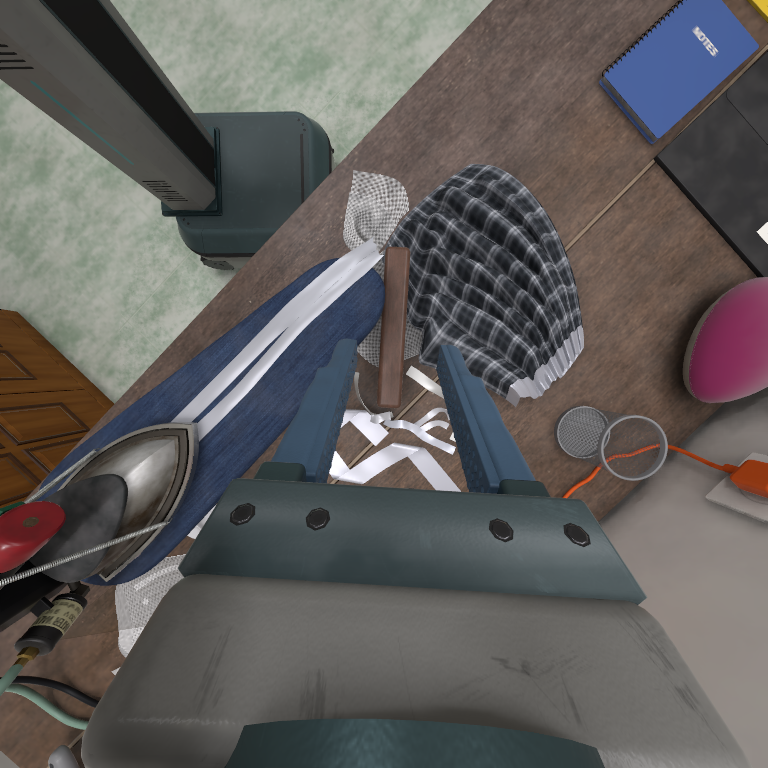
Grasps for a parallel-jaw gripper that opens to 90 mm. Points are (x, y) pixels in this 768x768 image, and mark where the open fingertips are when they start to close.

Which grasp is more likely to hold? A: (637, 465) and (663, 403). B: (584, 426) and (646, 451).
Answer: B

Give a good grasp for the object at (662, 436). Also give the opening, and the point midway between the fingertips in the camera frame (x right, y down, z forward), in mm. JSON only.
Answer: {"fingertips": [[602, 473], [624, 410]], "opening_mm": 90, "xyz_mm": [309, 78, 369]}

